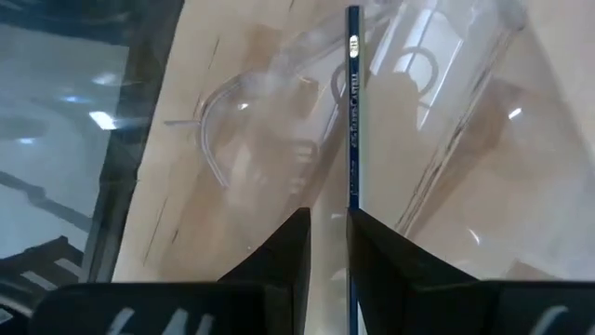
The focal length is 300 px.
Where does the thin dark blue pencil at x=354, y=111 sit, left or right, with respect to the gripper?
right

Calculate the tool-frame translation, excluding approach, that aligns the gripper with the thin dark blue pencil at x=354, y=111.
0.012 m to the right and 0.032 m up

